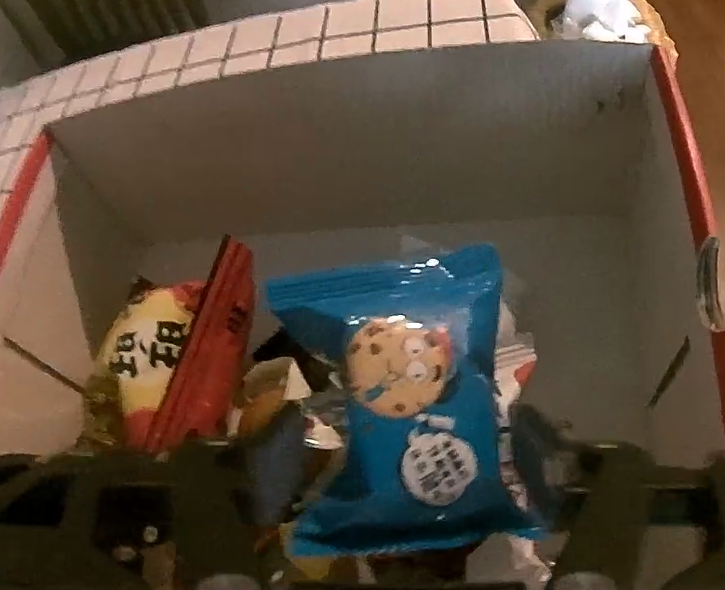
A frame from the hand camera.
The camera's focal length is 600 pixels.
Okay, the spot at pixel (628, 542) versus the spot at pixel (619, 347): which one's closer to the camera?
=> the spot at pixel (628, 542)
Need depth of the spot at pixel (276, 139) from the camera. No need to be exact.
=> around 262 mm
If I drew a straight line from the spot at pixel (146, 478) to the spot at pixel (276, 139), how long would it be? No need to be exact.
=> around 202 mm
